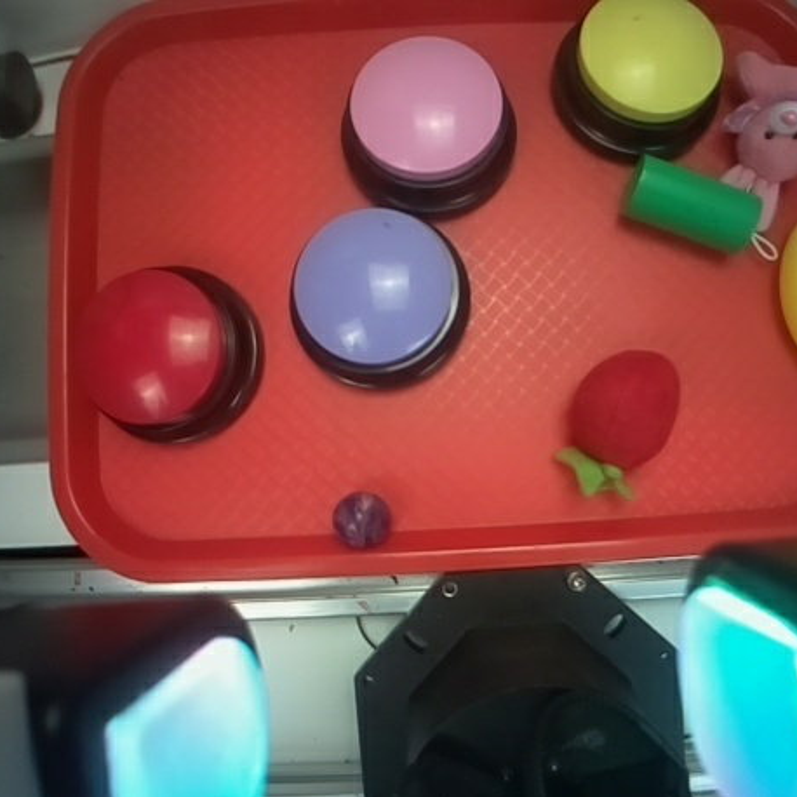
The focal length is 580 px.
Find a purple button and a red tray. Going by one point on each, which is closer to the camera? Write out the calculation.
Purple button: pixel (375, 287), depth ~ 24.9 cm
Red tray: pixel (524, 263), depth ~ 28.8 cm
Depths: 24.9 < 28.8
Closer: purple button
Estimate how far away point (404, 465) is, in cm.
28.2
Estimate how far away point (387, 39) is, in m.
0.29
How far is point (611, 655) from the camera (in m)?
0.26
